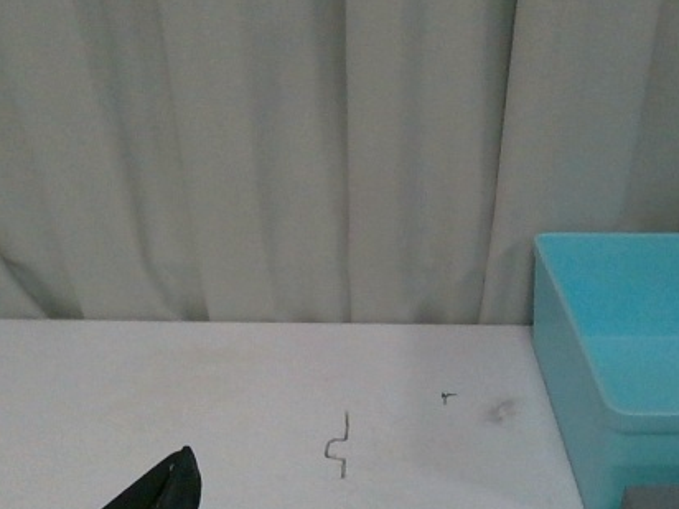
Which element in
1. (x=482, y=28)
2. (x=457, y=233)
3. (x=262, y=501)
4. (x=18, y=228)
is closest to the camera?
(x=262, y=501)

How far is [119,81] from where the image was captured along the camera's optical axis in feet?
1.728

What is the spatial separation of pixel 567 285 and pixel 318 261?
0.218 m

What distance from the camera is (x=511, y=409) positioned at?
49.4 cm

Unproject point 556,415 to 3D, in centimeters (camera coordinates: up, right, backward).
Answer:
(-12.2, 16.4, -47.8)

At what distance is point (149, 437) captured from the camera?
0.492 meters

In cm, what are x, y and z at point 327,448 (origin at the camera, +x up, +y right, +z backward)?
(-14.1, -0.9, -47.0)

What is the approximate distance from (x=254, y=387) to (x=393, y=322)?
14.9 cm

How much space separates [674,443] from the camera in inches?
13.32

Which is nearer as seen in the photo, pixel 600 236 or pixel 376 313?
pixel 600 236

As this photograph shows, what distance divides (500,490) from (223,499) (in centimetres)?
18.5

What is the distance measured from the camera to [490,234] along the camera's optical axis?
560 mm

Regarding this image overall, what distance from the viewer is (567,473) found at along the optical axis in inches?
16.95

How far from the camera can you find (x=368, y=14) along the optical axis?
47.4 centimetres

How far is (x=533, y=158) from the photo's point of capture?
0.511 metres

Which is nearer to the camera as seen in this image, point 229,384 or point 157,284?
point 229,384

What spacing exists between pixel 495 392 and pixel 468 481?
0.333 ft

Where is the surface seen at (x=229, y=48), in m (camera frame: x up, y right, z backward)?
(0.145, -0.077, -0.492)

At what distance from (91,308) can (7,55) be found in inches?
9.25

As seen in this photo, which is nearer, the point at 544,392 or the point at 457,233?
the point at 544,392

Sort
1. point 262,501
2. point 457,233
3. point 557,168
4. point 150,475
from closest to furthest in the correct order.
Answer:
point 150,475
point 262,501
point 557,168
point 457,233

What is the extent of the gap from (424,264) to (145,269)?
0.817 ft

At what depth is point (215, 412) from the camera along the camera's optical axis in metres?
0.512
